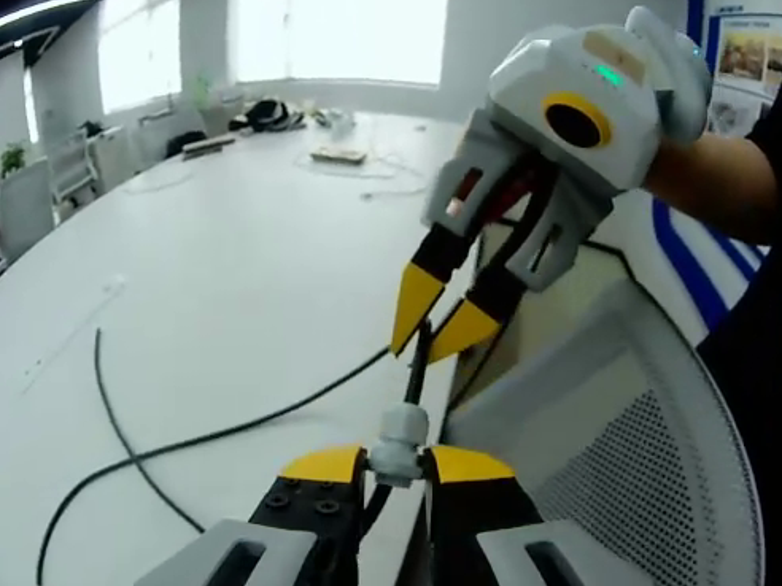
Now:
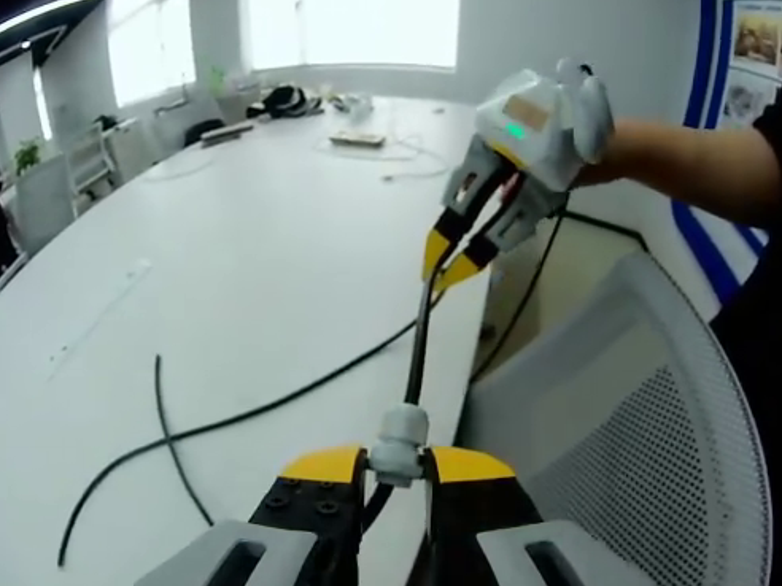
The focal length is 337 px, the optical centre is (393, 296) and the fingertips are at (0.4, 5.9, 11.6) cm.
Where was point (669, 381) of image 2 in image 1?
[655, 408]
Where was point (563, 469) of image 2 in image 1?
[546, 490]
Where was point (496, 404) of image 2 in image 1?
[476, 430]
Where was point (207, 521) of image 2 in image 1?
[196, 529]
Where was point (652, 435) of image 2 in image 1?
[637, 461]
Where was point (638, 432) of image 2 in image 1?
[622, 458]
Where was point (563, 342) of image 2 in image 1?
[548, 367]
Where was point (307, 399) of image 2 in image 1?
[281, 421]
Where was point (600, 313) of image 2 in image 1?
[585, 341]
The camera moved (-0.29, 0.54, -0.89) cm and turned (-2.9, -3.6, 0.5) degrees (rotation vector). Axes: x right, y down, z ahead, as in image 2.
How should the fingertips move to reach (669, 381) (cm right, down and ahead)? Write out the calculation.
In image 1: (655, 408)
Lens distortion: too large to triangulate
Estimated depth ≈ 14.5 cm
Right of the camera ≈ 16.4 cm
Down from the camera ≈ 5.1 cm
Offset = (right, down, depth) − fingertips = (16.4, 5.1, 14.5) − (0.4, 5.9, 11.6) = (16.0, -0.8, 2.9) cm
Is that point where the fingertips would close? no
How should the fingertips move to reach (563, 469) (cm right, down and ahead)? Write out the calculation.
In image 1: (546, 490)
Lens distortion: too large to triangulate
Estimated depth ≈ 20.0 cm
Right of the camera ≈ 12.4 cm
Down from the camera ≈ 12.6 cm
Offset = (right, down, depth) − fingertips = (12.4, 12.6, 20.0) − (0.4, 5.9, 11.6) = (12.0, 6.7, 8.4) cm
Is that point where the fingertips would close? no
